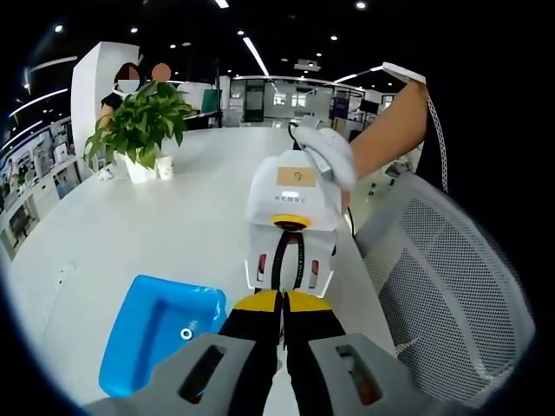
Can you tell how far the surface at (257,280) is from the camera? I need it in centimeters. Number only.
16.4
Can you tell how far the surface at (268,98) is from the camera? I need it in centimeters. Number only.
501.0
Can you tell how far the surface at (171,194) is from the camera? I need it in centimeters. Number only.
43.3
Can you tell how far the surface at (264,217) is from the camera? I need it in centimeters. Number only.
12.9
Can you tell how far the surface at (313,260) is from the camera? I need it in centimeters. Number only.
16.3
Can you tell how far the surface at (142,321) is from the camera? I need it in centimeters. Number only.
14.3
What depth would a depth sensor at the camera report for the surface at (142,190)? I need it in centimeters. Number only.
45.2
